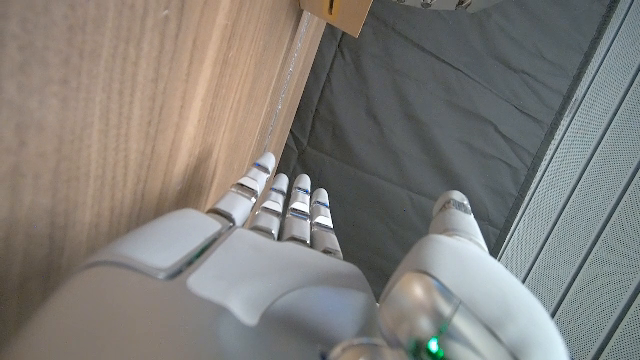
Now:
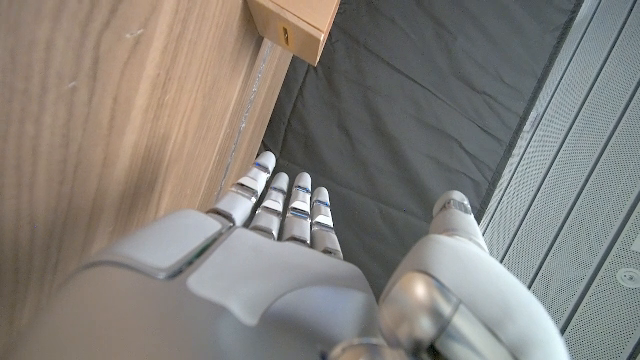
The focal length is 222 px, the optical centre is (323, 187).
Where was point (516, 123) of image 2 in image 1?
[559, 103]
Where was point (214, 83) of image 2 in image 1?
[264, 52]
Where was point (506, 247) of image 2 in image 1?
[542, 241]
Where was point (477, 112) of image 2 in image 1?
[515, 92]
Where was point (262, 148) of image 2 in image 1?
[290, 136]
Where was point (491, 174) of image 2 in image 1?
[530, 159]
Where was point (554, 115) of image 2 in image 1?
[597, 97]
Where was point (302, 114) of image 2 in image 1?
[329, 101]
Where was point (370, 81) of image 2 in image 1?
[399, 64]
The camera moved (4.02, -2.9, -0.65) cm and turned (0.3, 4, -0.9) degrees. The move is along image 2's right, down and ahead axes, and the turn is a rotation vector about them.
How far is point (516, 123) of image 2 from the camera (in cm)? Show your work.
In image 1: (559, 103)
Lens distortion: small
Corrected for the turn = (559, 103) rotated by (-0.3, -4, 0.9) degrees = (529, 113)
Disparity in x = 529 - 516 = 13 px
Pixels from centre = 529 - 323 = 206 px
Depth = (focal length * move right - pixels from centre * move ahead) / disparity = (222 * 4.02 - 206 * (-0.65)) / 13 = (892.44 - (-133.9)) / 13 = 1026.34 / 13 = 78.9 cm
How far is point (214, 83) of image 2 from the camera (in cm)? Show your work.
In image 1: (264, 52)
Lens distortion: small, but non-square pixels can throw off triangulation
Estimated depth ≈ 23.9 cm
